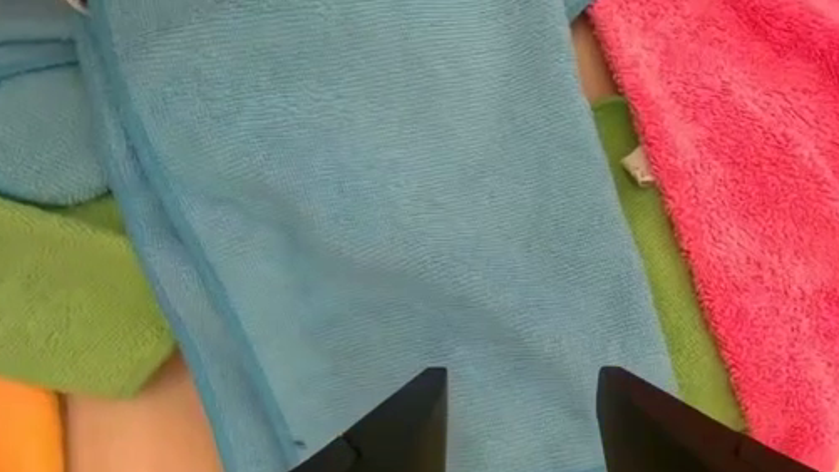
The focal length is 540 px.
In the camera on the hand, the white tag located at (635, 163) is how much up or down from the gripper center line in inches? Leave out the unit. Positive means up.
1.0
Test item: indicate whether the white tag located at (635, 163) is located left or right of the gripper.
right
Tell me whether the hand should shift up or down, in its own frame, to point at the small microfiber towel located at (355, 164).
up
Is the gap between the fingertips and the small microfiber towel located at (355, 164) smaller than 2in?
No.
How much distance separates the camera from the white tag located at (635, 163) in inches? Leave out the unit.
9.8
